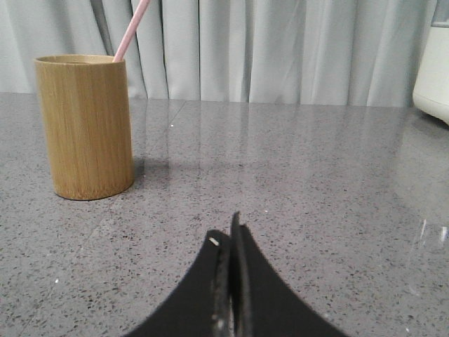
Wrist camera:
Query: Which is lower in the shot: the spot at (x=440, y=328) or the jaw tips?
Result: The spot at (x=440, y=328).
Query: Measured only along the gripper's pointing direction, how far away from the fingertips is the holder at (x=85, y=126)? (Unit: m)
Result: Approx. 0.205 m.
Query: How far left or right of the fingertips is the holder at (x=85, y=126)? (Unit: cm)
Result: 12.8 cm to the left.
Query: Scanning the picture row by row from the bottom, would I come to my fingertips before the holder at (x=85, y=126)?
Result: Yes.
